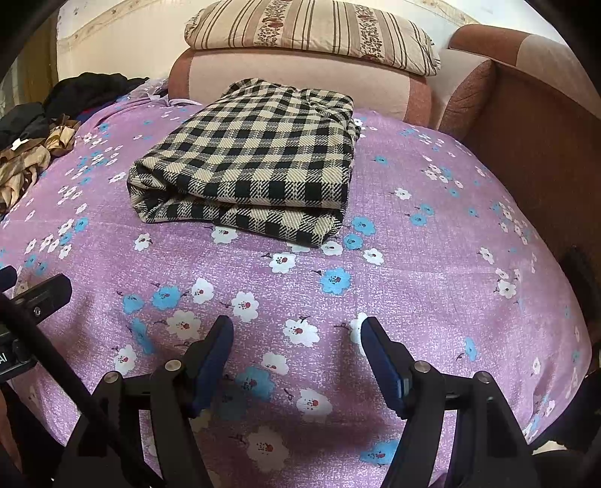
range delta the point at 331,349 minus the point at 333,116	-4 inches
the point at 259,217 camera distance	7 inches
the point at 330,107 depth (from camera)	10 inches
